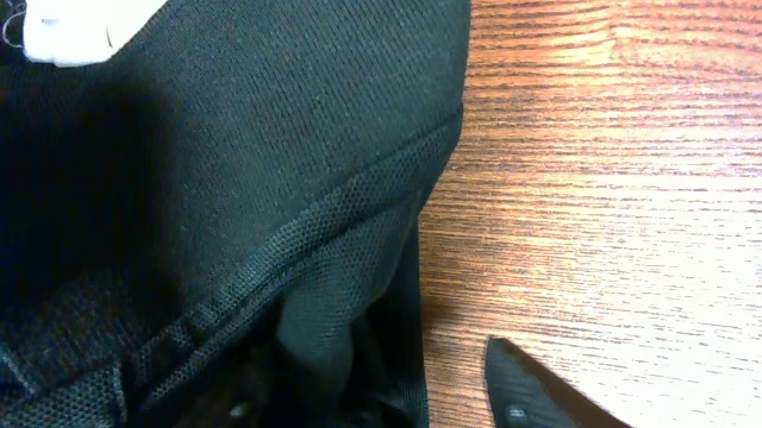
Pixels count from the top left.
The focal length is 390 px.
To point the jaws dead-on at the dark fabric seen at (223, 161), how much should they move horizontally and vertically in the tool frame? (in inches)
It's 1.6 in to the left and 1.6 in up in the gripper's frame.
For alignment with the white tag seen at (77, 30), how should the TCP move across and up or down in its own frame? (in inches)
The in-plane displacement from the gripper axis to the white tag seen at (77, 30) amounts to 3.8 in to the left and 2.9 in up.
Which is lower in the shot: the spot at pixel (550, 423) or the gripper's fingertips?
The spot at pixel (550, 423) is lower in the shot.
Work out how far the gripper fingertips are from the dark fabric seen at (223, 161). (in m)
Looks like 0.065 m.
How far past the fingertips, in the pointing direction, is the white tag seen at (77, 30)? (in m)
Close to 0.064 m.
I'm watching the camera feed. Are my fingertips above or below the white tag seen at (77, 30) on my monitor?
In the picture, the fingertips are below the white tag seen at (77, 30).
